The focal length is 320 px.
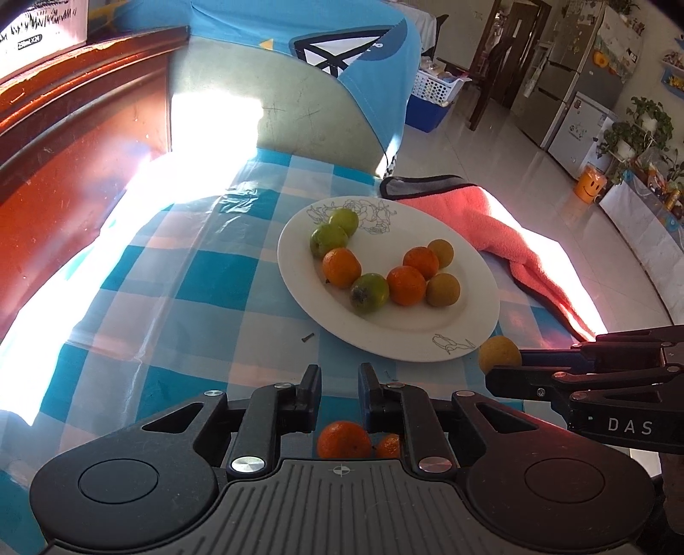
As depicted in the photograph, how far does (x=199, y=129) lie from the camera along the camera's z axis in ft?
1.204

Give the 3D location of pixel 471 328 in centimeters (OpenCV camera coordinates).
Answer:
(10.5, 2.8, 24.5)

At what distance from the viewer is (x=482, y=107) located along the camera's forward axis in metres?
1.868

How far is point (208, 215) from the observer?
0.950ft

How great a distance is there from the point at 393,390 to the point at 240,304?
15.9 centimetres

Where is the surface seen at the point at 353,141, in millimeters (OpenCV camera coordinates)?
(14, -200, 382)

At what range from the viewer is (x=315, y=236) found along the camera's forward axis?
0.258 metres

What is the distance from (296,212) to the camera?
322 millimetres

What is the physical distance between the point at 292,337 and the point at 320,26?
0.340 meters

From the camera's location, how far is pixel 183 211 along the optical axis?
288mm

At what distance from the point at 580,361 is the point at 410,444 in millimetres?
151

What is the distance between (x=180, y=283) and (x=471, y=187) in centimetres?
35.8

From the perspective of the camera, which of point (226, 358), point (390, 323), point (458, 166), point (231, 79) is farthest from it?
point (458, 166)

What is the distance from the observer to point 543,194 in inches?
63.08

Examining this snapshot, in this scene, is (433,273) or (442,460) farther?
(433,273)

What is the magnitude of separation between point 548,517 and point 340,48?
41.1cm

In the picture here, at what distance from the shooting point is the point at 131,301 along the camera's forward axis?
8.19 inches

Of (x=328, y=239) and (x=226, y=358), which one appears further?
(x=328, y=239)

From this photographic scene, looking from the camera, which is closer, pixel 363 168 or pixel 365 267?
pixel 365 267

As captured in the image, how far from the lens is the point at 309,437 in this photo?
17.9 cm

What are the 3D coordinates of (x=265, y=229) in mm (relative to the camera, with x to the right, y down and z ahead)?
(-73, -61, 291)

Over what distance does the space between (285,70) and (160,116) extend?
0.170 metres

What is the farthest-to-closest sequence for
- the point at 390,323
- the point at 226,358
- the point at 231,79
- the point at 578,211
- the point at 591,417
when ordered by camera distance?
the point at 578,211 > the point at 231,79 > the point at 390,323 > the point at 226,358 > the point at 591,417
